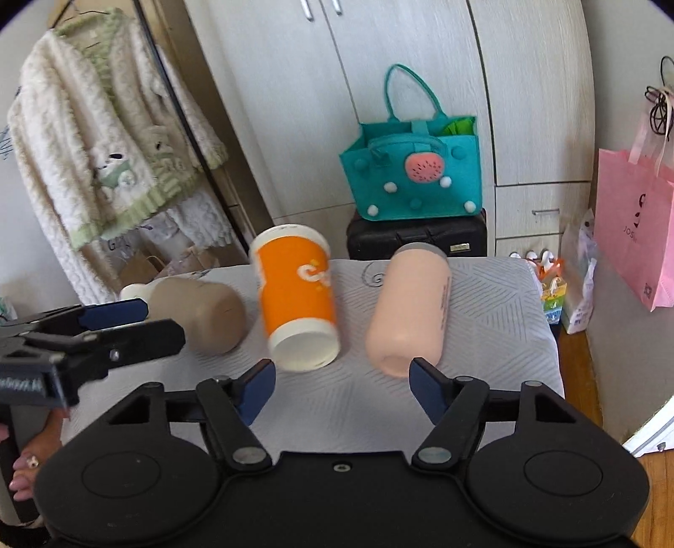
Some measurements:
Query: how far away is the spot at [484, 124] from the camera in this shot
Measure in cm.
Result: 68.5
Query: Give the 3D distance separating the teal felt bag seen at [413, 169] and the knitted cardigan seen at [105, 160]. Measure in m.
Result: 0.708
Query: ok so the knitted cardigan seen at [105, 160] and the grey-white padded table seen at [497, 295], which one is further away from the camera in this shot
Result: knitted cardigan
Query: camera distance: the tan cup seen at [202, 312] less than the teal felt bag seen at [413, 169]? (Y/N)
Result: Y.
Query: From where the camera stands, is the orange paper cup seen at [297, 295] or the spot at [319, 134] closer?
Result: orange paper cup seen at [297, 295]
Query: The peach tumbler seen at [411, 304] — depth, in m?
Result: 0.235
